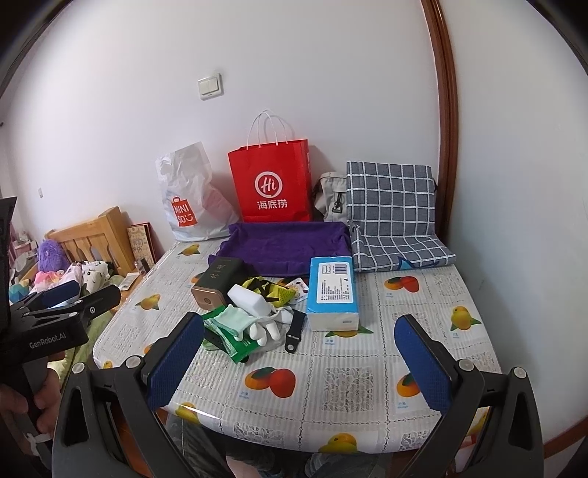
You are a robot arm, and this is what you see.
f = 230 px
Is point [324, 128] out past 20 in from the camera? Format: JSON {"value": true}
Is point [232, 119] out past 10 in from the camera? Format: JSON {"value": true}
Is point [255, 259] out past 47 in from the camera? Format: JSON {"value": false}
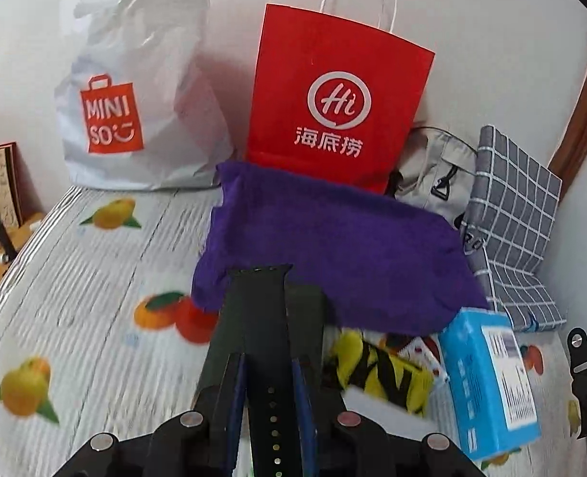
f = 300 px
Is point [318, 92] out past 7 in from the camera? Format: JSON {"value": true}
Is point [89, 392] out past 13 in from the camera? Format: JSON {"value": false}
Is point [337, 382] out past 4 in from the camera? Format: JSON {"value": true}
